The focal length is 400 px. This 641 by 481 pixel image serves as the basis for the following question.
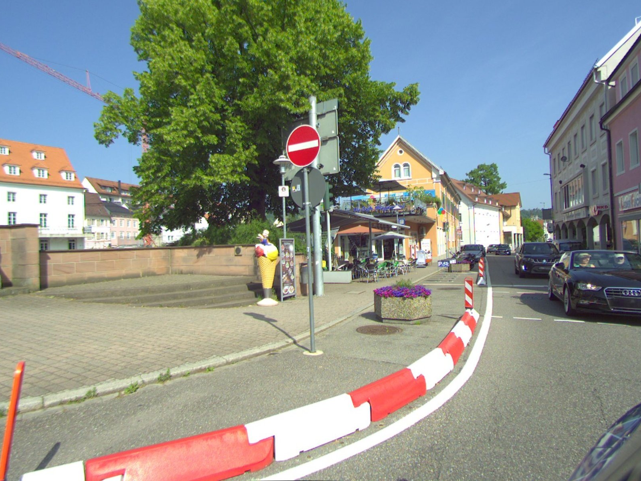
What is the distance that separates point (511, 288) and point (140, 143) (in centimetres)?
1437

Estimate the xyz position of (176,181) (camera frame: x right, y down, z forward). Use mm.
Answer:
(-5044, -1986, 13604)

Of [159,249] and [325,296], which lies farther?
[159,249]

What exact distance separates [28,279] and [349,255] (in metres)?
20.4

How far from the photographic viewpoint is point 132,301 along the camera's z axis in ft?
30.3

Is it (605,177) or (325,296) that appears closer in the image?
(325,296)

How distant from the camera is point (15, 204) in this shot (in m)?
52.2

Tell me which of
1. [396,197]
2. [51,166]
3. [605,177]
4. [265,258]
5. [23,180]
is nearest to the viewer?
[265,258]

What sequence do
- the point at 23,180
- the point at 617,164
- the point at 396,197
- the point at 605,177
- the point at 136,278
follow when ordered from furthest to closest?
the point at 23,180, the point at 396,197, the point at 605,177, the point at 617,164, the point at 136,278

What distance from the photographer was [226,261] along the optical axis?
508 inches

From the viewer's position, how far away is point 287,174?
44.2 feet

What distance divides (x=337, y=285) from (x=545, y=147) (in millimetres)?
34717

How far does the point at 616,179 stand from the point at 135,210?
24.3 m

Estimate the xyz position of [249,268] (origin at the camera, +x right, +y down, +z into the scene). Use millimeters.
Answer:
(-2266, 847, 12567)

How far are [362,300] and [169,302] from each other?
16.8 feet

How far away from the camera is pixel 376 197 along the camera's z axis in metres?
37.9

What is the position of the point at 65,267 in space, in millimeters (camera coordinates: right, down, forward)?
(-7129, 732, 10728)

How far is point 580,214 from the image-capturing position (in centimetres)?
3013

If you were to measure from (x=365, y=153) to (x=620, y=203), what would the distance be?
14.3 m

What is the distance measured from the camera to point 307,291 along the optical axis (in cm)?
1256

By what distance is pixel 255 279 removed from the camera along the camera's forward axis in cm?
1228

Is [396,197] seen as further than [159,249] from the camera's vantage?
Yes

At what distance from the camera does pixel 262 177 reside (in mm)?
15830
